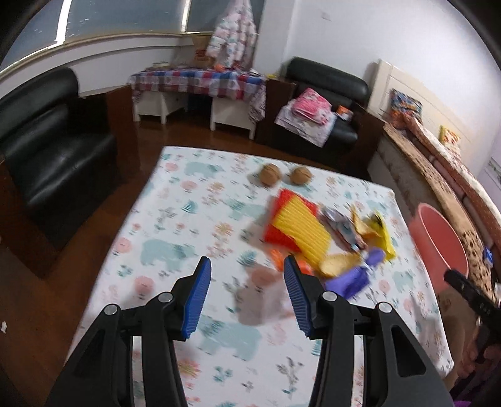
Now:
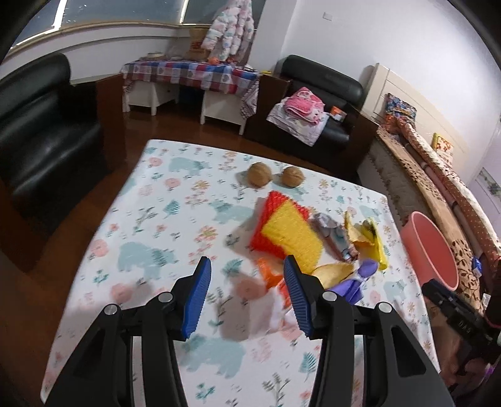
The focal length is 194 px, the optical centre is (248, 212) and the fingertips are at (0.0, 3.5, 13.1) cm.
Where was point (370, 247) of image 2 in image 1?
[378, 238]
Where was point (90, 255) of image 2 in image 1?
[114, 252]
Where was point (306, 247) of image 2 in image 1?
[315, 239]
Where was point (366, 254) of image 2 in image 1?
[374, 244]
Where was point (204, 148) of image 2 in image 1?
[216, 152]
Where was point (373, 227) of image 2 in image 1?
[380, 219]
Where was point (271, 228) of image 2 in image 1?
[282, 223]
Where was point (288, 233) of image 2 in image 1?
[298, 227]
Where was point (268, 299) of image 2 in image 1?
[281, 286]
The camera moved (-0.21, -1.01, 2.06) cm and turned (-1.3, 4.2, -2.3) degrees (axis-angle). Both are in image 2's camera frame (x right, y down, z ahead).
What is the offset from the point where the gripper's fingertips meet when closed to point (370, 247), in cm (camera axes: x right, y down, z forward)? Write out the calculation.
Same point in image 1: (378, 238)
Lens distortion: too large to triangulate
Depth by eye ≈ 24.7 cm
Right of the camera ≈ 18.4 cm
Down from the camera ≈ 5.2 cm
Offset = (right, down, depth) − fingertips = (18.4, 5.2, 24.7) − (0.0, 3.5, 13.1) = (18.4, 1.7, 11.6) cm
Between the fingers? no
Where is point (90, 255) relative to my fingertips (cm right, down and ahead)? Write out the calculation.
Same point in image 1: (114, 252)
Lens distortion: too large to triangulate
Depth by eye ≈ 15.3 cm
Right of the camera ≈ -17.1 cm
Down from the camera ≈ 4.6 cm
Offset = (right, down, depth) − fingertips = (-17.1, 4.6, 15.3) − (0.0, 3.5, 13.1) = (-17.1, 1.1, 2.2) cm
Between the fingers? no
